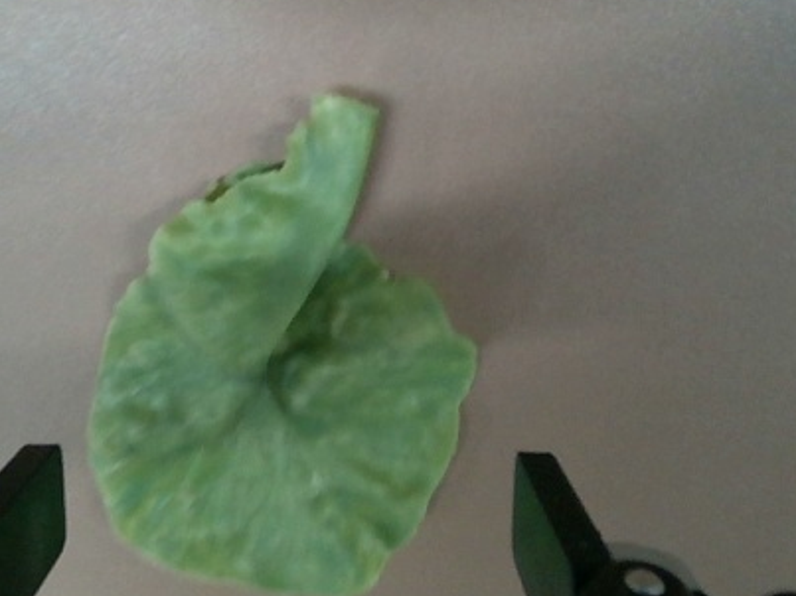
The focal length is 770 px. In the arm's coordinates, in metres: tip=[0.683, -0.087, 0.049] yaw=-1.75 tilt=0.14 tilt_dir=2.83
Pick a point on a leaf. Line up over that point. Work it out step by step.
Leaf: at (285, 383)
Going straight down, the gripper lands at: (304, 381)
Error right in the image ≈ -0.005 m
Error up in the image ≈ -0.001 m
Image right, in the arm's axes = (cos(yaw), sin(yaw)) = (cos(-1.75), sin(-1.75)) = (-0.178, -0.984)
Image up, in the arm's axes = (-sin(yaw), cos(yaw)) = (0.984, -0.178)
Move = error right × image right + error up × image up = -0.005 × (-0.178, -0.984) + (-0.001) × (0.984, -0.178) = (0.000, 0.005) m
Target = tip + move = (0.683, -0.087) + (0.000, 0.005) = (0.683, -0.082) m
Length of the move = √(0.000² + 0.005²) = 0.005 m
Lined up before moving (within 0.02 m)? 0.005 < 0.02, so yes
